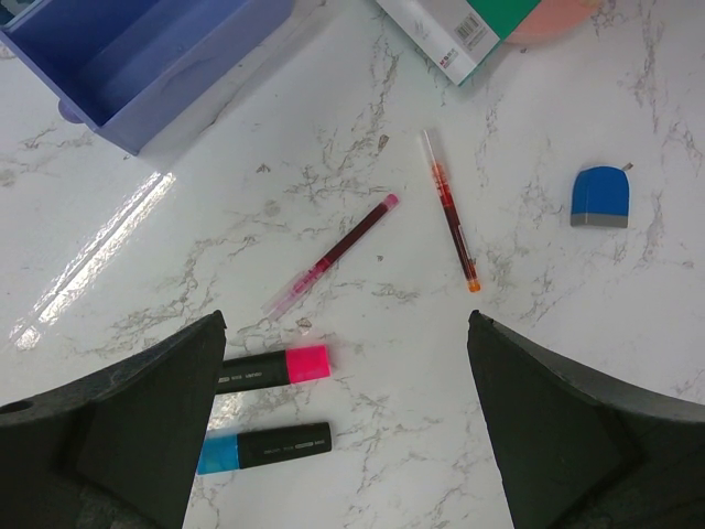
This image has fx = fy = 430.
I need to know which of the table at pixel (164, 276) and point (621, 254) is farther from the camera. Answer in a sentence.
Comparing point (621, 254) and the table at pixel (164, 276), the more distant object is point (621, 254).
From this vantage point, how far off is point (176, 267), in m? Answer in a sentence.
Measured from the camera, point (176, 267) is 0.335 m away.
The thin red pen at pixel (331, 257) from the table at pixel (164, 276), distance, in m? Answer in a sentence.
The vector from the thin red pen at pixel (331, 257) to the table at pixel (164, 276) has a length of 0.130 m.
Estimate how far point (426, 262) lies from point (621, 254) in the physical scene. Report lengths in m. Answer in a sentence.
The distance separating point (621, 254) and point (426, 262) is roughly 0.187 m.
